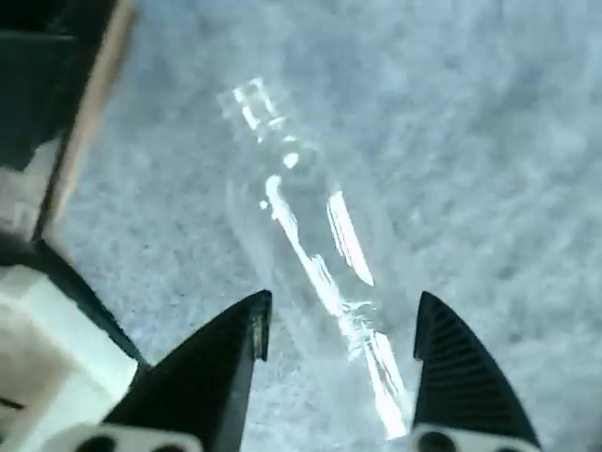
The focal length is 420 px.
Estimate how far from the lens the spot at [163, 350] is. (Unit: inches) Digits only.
6.3

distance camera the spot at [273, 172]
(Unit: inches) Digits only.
5.2

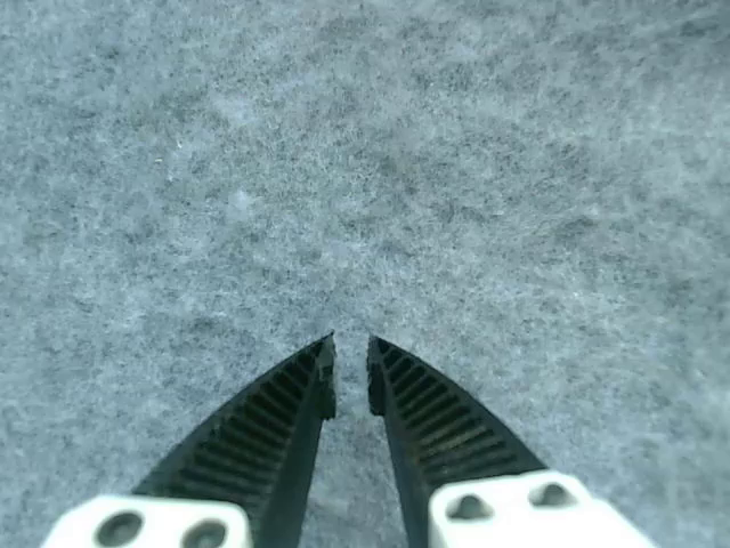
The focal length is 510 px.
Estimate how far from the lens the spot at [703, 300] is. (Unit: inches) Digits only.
5.0

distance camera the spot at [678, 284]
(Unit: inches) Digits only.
5.0

